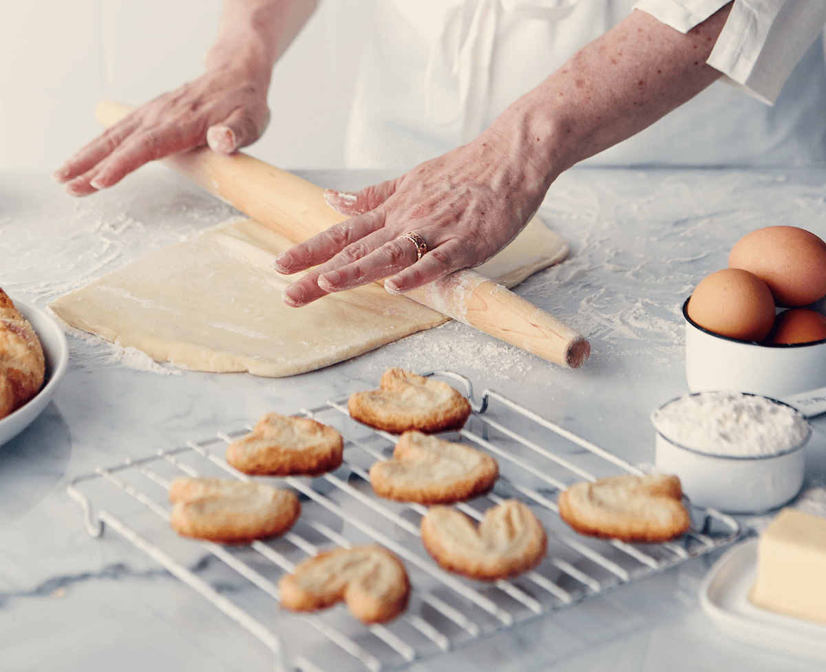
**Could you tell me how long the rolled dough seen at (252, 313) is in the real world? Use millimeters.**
About 365 millimeters.

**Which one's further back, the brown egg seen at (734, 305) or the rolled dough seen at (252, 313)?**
The rolled dough is the farther one.

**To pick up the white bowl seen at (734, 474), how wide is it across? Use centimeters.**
About 7.7 centimeters.

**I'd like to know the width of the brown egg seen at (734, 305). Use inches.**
About 1.6 inches, judging by the image.

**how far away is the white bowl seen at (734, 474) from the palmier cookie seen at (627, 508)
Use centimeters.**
Looks like 6.7 centimeters.

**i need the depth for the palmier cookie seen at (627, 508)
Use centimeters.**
Depth: 62.1 centimeters.

